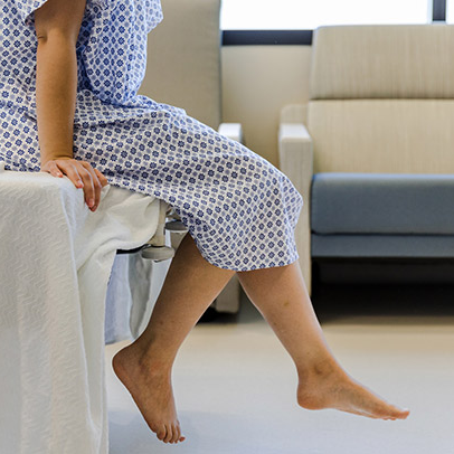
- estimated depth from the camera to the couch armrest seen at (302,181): 4.02 m
